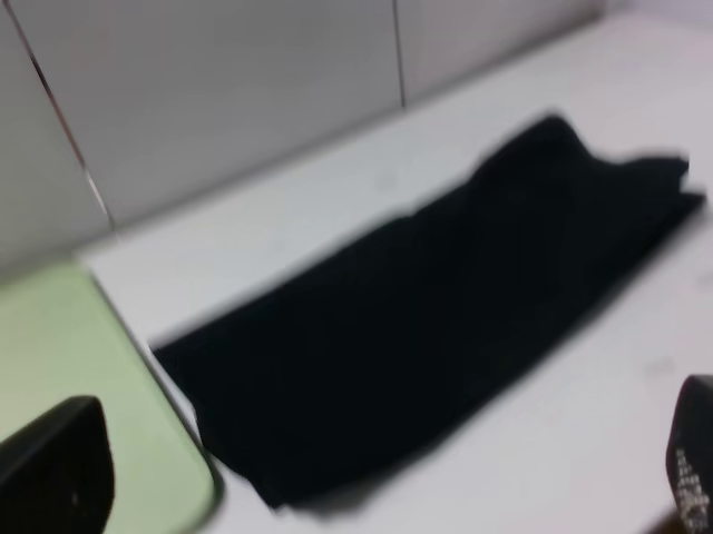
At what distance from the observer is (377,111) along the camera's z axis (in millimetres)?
875

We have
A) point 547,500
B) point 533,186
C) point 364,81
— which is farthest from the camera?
point 364,81

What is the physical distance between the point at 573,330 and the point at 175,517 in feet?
1.06

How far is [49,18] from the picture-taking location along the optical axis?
62.8 centimetres

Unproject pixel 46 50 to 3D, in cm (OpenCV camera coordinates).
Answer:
(-28.8, -19.8, 63.7)

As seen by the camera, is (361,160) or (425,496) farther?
(361,160)

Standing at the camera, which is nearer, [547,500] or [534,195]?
[547,500]

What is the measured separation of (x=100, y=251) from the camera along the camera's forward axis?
74.6 cm

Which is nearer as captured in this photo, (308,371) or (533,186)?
(308,371)

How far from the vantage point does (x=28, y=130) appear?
2.162 feet

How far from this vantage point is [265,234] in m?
0.72

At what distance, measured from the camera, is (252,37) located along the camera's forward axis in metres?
0.73

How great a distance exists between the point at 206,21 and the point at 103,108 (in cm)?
13.8

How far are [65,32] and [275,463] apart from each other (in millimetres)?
447

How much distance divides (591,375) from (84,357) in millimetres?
428

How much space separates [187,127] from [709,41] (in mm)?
682

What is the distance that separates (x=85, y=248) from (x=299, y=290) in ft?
0.92

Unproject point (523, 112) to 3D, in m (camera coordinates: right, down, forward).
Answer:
(0.204, -0.183, 0.829)

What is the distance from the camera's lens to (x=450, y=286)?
0.59 meters

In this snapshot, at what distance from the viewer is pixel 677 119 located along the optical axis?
76.4 cm

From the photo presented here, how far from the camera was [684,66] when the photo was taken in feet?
2.81

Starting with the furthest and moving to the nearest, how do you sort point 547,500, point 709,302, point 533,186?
point 533,186 → point 709,302 → point 547,500

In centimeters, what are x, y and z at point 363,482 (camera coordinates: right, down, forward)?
(0.6, 14.7, 45.5)
